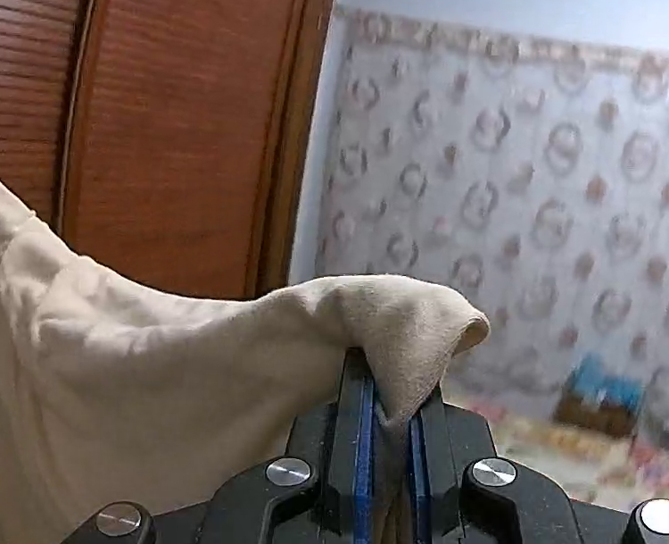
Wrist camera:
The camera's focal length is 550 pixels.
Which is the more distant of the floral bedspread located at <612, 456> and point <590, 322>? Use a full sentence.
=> Of the two, the floral bedspread located at <612, 456> and point <590, 322>, the farther is point <590, 322>.
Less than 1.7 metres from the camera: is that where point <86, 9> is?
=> yes
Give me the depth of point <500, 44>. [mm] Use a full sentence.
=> Point <500, 44> is at a depth of 2081 millimetres.
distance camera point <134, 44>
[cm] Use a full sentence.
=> The estimated depth of point <134, 44> from the camera is 106.6 centimetres.
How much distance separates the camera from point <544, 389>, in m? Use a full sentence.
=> In this image, the depth of point <544, 389> is roughly 2.146 metres.
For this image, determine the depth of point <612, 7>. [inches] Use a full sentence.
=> The distance from the camera to point <612, 7> is 72.7 inches.
